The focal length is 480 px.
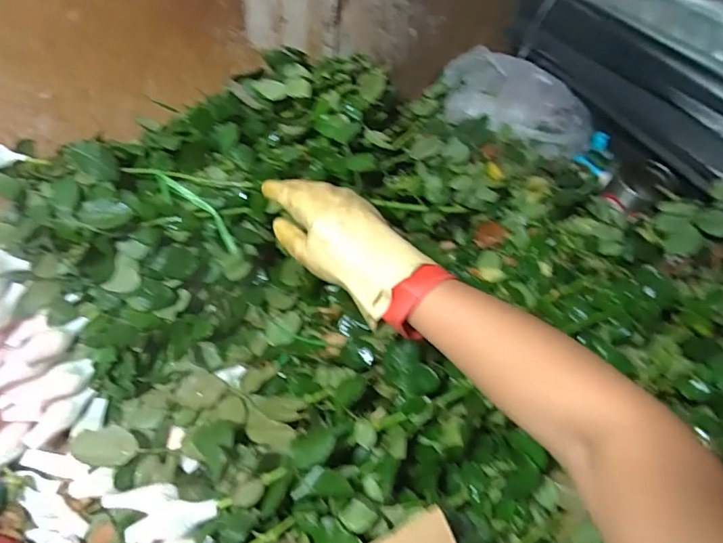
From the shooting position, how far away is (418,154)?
0.863 m

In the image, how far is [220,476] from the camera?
0.463 metres

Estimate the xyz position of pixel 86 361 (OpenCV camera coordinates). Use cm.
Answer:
(-33.3, 10.9, 58.2)

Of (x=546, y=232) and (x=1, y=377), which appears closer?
(x=1, y=377)

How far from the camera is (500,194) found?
0.804 meters

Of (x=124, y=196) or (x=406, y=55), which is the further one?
(x=406, y=55)

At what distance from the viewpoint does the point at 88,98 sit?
0.671 metres

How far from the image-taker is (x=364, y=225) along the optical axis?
1.471 ft

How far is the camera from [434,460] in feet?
1.668

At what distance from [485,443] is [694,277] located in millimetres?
465

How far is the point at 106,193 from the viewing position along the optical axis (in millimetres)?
584

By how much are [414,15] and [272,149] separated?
0.390m

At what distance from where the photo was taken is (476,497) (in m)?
0.496

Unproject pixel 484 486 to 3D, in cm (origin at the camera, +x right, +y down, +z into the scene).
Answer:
(13.1, 22.9, 51.2)

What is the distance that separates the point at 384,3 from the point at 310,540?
782mm

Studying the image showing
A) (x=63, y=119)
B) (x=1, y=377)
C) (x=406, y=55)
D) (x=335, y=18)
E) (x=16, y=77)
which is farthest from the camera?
(x=406, y=55)

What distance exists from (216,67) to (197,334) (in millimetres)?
407

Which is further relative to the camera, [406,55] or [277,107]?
[406,55]

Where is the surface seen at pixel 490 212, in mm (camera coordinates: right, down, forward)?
(212, -98, 792)

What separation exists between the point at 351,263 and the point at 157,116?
47.0cm

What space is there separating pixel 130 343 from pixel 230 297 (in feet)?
0.466

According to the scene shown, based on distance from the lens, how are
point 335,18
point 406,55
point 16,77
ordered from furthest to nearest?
point 406,55
point 335,18
point 16,77

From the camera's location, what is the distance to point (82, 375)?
572 millimetres
